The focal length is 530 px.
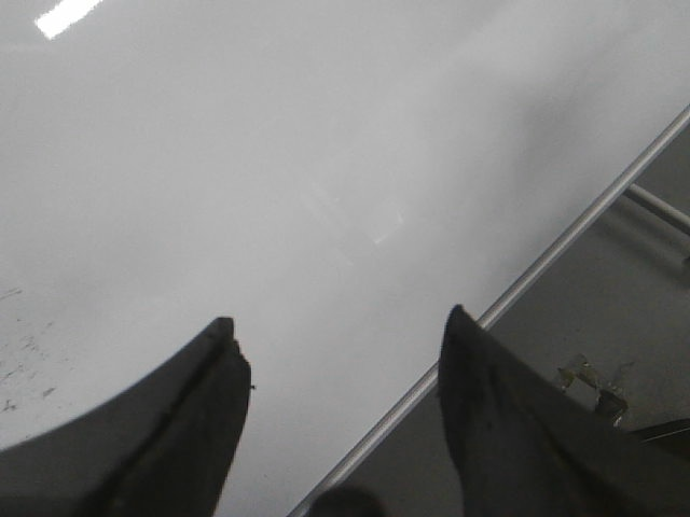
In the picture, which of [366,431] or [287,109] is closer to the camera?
[287,109]

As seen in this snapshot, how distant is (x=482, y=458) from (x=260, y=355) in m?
0.295

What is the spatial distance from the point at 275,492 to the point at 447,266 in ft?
0.730

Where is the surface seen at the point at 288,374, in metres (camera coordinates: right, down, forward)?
(-0.042, 0.102, 0.387)

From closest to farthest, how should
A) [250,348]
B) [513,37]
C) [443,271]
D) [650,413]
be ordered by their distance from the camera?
[250,348] < [513,37] < [443,271] < [650,413]

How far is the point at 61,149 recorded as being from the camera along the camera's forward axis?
277 mm

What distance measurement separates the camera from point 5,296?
0.928 feet

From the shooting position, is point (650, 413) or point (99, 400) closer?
point (99, 400)

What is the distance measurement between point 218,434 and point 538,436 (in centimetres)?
5.5

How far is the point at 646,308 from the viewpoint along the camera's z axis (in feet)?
3.690

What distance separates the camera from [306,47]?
327 mm

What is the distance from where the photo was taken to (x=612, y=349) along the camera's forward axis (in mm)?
1101

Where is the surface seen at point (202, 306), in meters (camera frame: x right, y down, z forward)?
(-0.092, 0.046, 0.339)

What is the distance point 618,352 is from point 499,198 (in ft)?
2.735

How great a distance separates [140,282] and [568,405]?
0.926 ft

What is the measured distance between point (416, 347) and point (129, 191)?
260 mm

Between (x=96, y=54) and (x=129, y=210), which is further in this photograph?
(x=129, y=210)

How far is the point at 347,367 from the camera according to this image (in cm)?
41.2

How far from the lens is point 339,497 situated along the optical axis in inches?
16.19

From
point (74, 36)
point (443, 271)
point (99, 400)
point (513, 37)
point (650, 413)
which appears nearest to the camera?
point (74, 36)

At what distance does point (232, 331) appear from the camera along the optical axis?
0.111 m

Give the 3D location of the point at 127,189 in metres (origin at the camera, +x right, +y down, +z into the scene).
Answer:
(-0.122, -0.026, 0.298)

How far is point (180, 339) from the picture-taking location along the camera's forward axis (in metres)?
0.339
